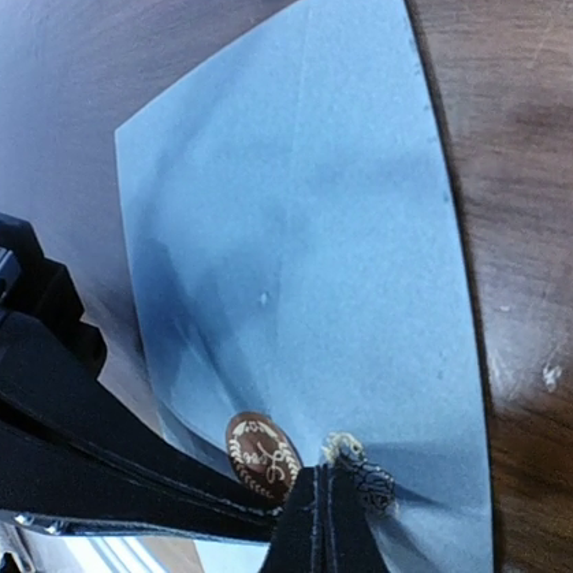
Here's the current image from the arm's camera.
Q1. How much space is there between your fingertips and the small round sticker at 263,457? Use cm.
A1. about 2.3 cm

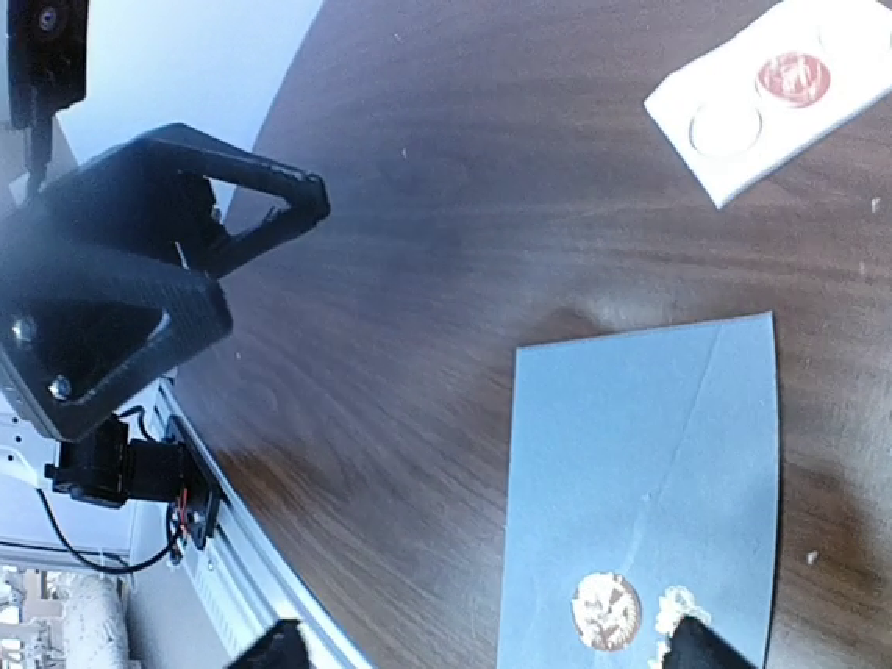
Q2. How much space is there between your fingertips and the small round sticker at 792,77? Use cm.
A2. about 22.3 cm

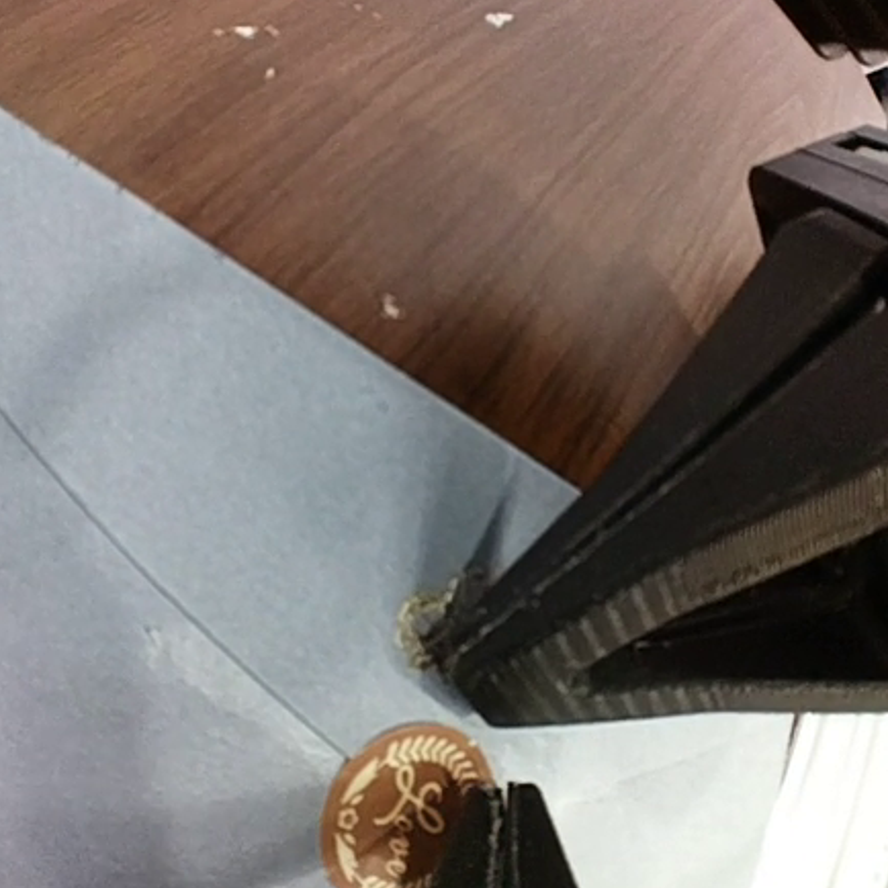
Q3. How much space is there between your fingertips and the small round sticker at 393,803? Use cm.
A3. about 1.7 cm

